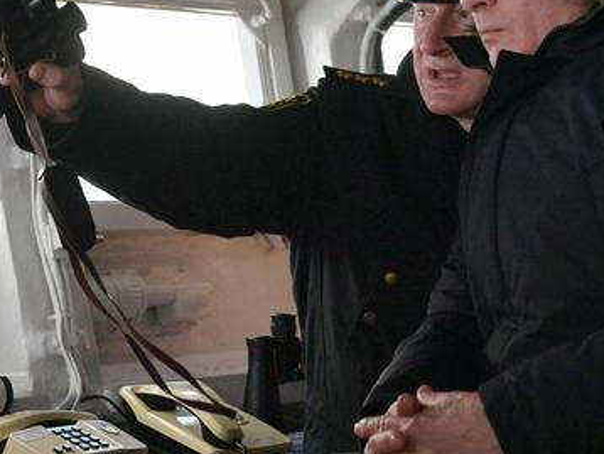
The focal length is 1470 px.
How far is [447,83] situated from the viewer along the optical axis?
234 centimetres

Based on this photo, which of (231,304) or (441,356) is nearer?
(441,356)

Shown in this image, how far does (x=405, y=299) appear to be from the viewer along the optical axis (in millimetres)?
2404

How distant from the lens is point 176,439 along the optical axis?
2.76 meters

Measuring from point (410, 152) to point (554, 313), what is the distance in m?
0.98

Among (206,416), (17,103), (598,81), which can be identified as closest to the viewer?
(598,81)

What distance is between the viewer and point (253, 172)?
2461 millimetres

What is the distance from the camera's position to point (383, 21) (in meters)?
3.61

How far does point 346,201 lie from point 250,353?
2.28ft

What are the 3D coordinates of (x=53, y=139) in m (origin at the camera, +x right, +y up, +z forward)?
(-0.39, 0.14, 2.31)

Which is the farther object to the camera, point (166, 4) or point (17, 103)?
point (166, 4)

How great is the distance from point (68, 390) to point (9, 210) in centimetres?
40

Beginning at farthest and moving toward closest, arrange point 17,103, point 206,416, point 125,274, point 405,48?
point 405,48, point 125,274, point 206,416, point 17,103

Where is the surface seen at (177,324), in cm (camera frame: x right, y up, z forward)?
(-29, -23, 343)

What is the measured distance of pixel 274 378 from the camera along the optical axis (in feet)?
10.0

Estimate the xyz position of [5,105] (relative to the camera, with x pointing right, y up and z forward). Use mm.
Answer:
(-448, 184, 2247)

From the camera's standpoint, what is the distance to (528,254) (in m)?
1.58

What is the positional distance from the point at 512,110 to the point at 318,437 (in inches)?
36.7

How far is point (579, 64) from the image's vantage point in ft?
5.24

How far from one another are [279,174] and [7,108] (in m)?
0.48

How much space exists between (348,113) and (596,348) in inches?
46.5

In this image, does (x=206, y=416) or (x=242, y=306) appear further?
(x=242, y=306)

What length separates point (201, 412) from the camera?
108 inches
